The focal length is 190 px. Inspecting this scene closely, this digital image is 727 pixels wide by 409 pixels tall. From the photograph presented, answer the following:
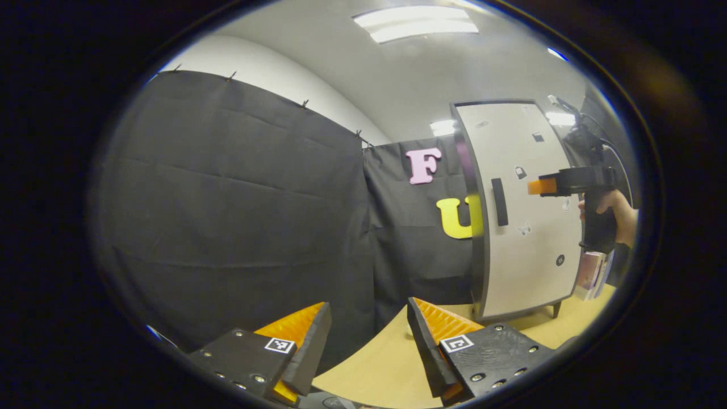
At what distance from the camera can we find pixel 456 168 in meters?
1.18

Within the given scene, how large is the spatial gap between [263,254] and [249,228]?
0.427ft

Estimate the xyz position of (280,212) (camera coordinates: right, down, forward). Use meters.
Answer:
(-0.358, 0.028, 0.734)

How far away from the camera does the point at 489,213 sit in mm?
425

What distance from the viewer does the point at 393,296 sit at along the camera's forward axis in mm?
1010

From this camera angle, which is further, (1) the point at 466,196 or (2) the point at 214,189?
(1) the point at 466,196

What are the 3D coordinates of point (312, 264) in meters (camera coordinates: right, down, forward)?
(-0.241, 0.314, 0.805)

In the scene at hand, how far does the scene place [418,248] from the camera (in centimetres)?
102.4

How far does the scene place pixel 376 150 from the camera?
1.47 m

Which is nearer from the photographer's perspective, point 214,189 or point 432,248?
point 214,189

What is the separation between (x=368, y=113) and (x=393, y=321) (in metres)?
3.02

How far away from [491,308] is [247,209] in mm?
940

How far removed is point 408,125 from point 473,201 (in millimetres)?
2932

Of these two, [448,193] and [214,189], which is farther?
[448,193]

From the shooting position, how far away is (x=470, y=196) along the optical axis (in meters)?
0.61

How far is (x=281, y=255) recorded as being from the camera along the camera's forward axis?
68.9 centimetres

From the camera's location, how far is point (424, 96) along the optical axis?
2.12 m

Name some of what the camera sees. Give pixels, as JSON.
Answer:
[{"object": "wooden table", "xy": [386, 363]}, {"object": "cabinet", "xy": [528, 227]}]
